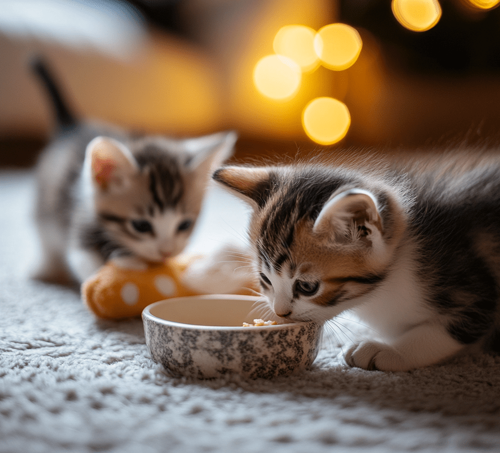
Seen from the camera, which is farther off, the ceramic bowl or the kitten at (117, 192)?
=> kitten
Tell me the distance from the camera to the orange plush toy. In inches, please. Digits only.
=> 18
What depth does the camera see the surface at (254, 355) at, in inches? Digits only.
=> 14
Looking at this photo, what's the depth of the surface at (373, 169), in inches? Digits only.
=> 17
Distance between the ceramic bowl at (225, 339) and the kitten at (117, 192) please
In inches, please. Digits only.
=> 8
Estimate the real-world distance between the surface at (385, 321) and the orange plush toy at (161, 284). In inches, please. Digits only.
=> 5
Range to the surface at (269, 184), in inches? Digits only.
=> 16
